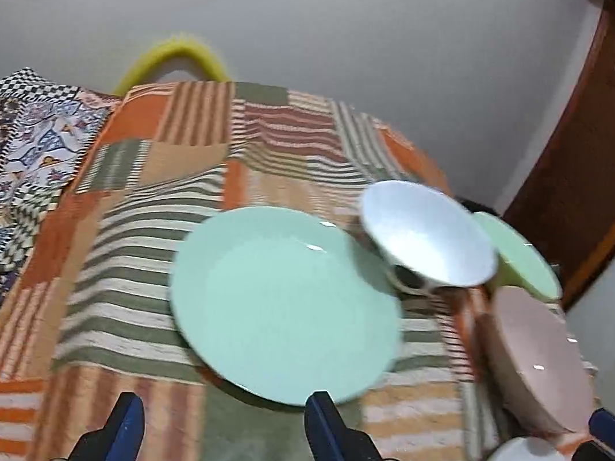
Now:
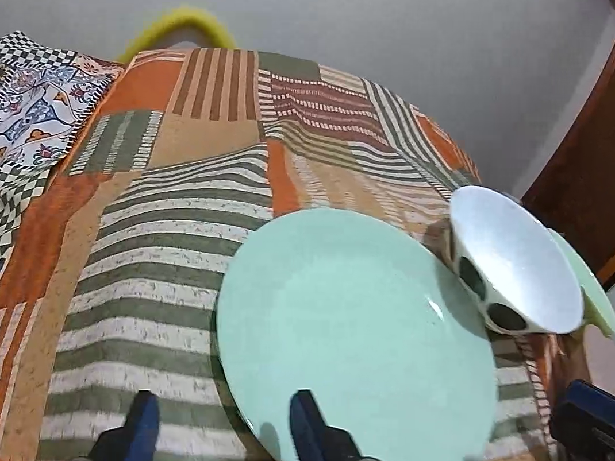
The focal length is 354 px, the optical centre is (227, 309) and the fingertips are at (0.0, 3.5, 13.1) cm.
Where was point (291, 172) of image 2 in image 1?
[243, 183]
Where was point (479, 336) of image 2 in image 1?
[387, 293]
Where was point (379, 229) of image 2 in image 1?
[298, 218]
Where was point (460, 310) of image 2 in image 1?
[370, 275]
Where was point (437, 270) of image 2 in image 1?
[351, 247]
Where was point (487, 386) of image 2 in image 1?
[390, 331]
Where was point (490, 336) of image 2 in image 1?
[401, 295]
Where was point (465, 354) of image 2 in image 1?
[369, 308]
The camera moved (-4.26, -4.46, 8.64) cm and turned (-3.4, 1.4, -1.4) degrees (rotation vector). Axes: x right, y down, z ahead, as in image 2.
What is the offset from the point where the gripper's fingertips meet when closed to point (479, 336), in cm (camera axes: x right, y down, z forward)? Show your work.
Match in image 1: (387, 293)
Lens distortion: too large to triangulate
Estimated depth: about 19.7 cm
Right of the camera: about 17.2 cm
Down from the camera: about 1.8 cm
Offset = (right, down, depth) - fingertips = (17.2, 1.8, 19.7) - (0.0, 3.5, 13.1) = (17.2, -1.7, 6.6) cm
Would the fingertips close on that exact spot? no
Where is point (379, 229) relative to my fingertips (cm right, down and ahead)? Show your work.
Match in image 1: (298, 218)
Lens distortion: too large to triangulate
Estimated depth: about 22.5 cm
Right of the camera: about 10.5 cm
Down from the camera: about -5.5 cm
Offset = (right, down, depth) - fingertips = (10.5, -5.5, 22.5) - (0.0, 3.5, 13.1) = (10.5, -9.0, 9.4) cm
Would the fingertips close on that exact spot? no
